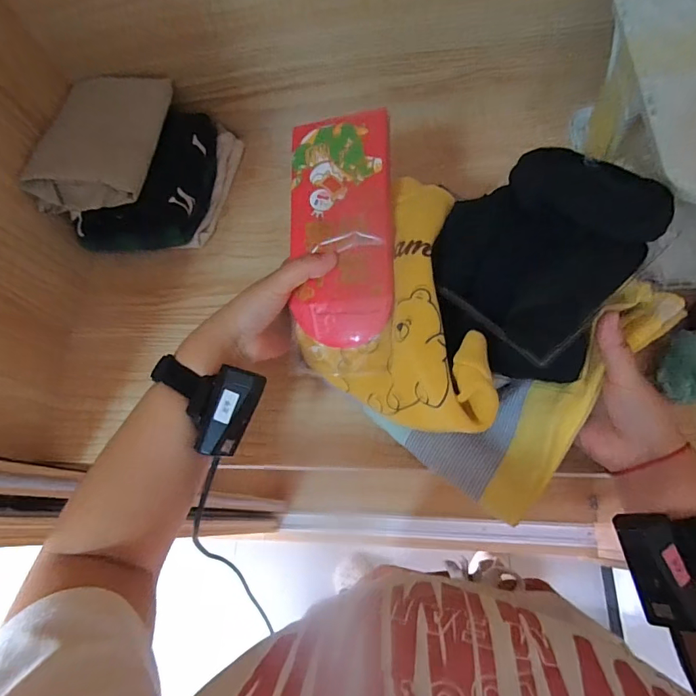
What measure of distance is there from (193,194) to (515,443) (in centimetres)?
46.5

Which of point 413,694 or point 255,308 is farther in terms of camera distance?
point 255,308

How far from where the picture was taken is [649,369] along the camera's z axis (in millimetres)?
403

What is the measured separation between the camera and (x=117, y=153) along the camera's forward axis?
19.06 inches

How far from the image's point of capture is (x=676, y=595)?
273mm

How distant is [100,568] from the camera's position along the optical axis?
11.46 inches

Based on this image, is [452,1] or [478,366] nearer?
[478,366]

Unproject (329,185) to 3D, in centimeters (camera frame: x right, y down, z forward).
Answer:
(-1.7, -14.4, 38.4)

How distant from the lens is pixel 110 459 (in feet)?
1.053

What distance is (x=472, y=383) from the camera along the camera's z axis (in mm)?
320

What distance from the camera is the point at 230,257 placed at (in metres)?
0.550

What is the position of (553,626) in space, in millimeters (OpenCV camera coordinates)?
(115, 156, 242)

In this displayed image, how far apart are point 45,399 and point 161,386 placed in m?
0.250

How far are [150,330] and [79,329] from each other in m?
0.089

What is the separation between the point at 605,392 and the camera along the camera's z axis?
1.107 feet

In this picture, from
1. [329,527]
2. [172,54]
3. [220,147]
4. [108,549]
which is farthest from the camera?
[329,527]

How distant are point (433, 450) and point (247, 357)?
7.19 inches

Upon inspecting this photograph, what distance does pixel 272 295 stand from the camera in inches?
14.54

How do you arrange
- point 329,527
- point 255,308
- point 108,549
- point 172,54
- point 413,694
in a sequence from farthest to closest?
1. point 329,527
2. point 172,54
3. point 255,308
4. point 108,549
5. point 413,694

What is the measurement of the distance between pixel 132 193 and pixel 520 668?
0.530 metres

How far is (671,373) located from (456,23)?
421 millimetres

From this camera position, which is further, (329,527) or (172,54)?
(329,527)

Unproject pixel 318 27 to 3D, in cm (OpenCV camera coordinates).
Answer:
(-3.2, -35.2, 47.6)
